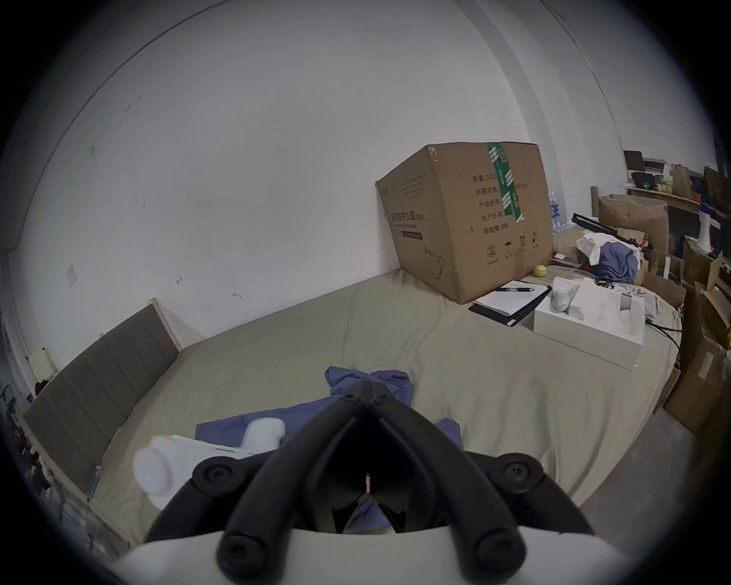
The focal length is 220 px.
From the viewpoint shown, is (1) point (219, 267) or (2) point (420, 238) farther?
(1) point (219, 267)

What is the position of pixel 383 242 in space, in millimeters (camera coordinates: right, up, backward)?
(99, 279, -1162)

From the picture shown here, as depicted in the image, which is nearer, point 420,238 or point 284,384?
point 284,384

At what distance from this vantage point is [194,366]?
759 millimetres

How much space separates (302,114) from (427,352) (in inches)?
48.90

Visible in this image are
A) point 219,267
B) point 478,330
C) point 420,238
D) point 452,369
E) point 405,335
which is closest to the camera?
point 452,369

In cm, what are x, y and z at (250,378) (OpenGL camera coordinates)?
(-36.0, -26.7, -58.7)

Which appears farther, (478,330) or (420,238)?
(420,238)

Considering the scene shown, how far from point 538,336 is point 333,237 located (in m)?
0.99

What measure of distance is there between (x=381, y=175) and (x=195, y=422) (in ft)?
4.33

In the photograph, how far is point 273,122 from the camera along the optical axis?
841 mm

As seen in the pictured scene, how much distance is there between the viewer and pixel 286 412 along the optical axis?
1.356ft

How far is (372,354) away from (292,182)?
3.024 feet

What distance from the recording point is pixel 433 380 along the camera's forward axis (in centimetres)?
40.6

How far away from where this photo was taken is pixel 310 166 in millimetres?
966

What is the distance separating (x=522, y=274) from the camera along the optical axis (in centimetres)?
66.2

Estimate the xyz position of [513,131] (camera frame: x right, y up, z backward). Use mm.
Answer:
(1139, 1237, -1095)

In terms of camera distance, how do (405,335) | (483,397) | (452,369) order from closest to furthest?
(483,397)
(452,369)
(405,335)

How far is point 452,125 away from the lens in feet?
3.35

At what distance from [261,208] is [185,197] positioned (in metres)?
0.48

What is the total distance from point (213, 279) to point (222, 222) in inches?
12.41

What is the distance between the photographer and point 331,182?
1014mm

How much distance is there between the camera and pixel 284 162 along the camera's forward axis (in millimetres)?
928
